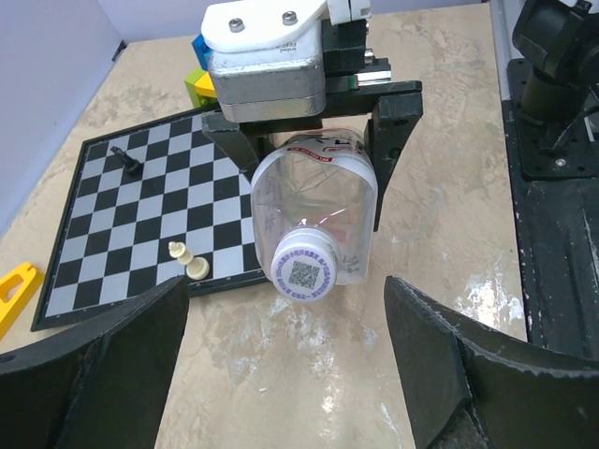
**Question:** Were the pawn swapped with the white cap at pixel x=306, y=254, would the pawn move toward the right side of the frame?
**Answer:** yes

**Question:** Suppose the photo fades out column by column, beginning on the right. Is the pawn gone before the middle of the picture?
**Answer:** no

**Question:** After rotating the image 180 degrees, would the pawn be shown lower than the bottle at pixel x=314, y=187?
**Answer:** no

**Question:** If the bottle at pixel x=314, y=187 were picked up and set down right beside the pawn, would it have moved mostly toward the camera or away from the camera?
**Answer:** away from the camera

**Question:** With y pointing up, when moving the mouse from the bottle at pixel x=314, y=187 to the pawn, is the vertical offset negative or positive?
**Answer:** negative

